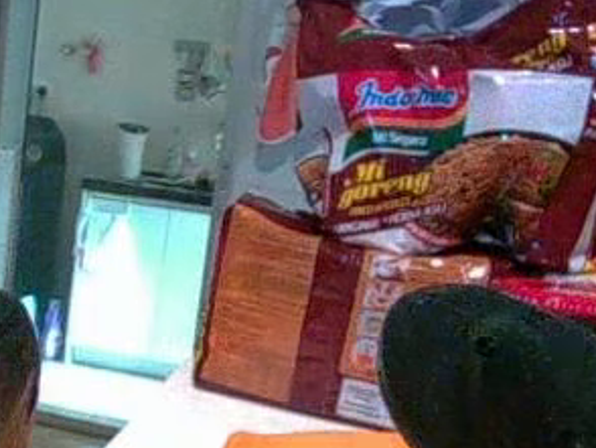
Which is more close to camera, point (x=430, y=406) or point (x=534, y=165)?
point (x=430, y=406)

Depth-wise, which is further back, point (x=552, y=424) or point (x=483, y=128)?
point (x=483, y=128)

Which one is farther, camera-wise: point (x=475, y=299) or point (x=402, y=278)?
point (x=402, y=278)

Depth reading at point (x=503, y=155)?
roughly 467 mm

